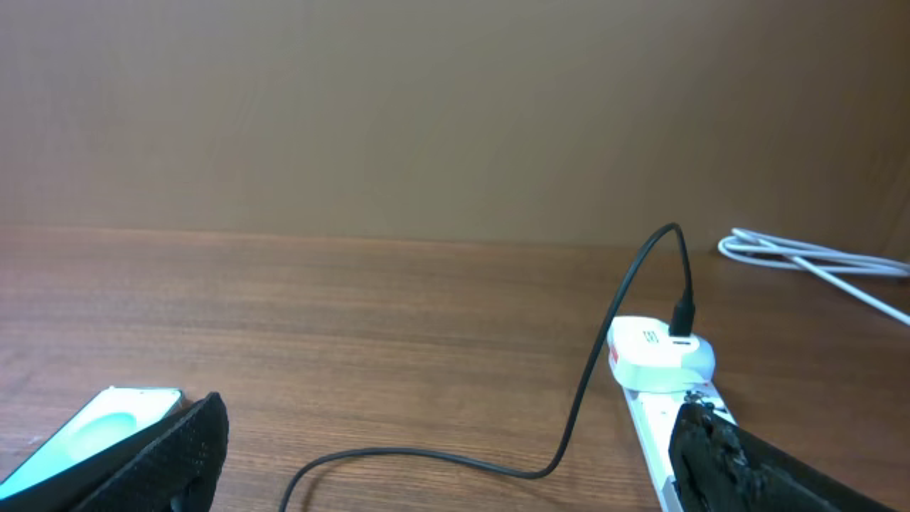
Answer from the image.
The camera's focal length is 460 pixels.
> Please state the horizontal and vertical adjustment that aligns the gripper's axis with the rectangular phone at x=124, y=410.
left by 24.2 centimetres, down by 17.3 centimetres
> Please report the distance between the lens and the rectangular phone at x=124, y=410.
33.7 centimetres
